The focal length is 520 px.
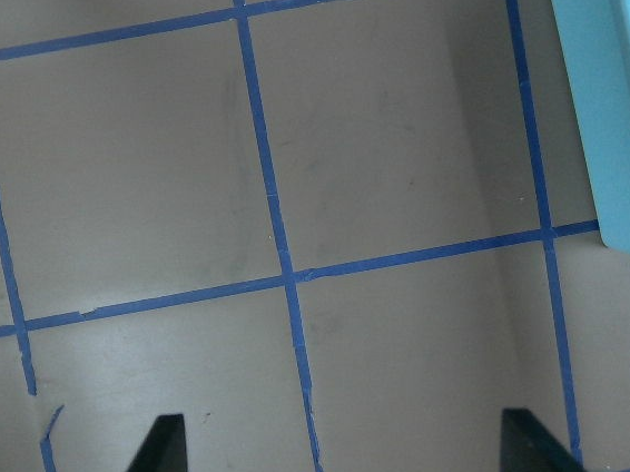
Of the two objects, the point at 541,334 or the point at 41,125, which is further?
the point at 541,334

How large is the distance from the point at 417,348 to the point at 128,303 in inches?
10.54

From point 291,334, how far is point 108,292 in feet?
0.56

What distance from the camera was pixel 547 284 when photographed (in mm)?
482

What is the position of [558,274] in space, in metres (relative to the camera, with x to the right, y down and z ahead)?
(0.223, 0.035, 0.481)

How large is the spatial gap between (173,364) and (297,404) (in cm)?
12.0

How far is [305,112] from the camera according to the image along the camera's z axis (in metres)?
0.46

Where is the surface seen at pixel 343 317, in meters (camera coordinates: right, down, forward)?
(0.026, 0.075, 0.475)

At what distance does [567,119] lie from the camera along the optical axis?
47.2cm

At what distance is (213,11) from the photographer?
0.45m

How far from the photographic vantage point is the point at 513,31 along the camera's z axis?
0.47 meters

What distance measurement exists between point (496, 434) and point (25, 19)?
0.57 metres

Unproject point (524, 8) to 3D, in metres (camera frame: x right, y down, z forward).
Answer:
(0.186, -0.202, 0.464)

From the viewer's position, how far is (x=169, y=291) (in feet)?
1.53

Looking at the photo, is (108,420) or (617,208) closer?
(617,208)

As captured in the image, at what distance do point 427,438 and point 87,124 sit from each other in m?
0.42

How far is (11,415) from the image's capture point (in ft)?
1.53

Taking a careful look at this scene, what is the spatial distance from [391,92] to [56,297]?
13.90 inches

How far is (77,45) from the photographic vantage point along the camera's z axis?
0.45 metres

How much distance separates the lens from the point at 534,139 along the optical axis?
47.2 centimetres
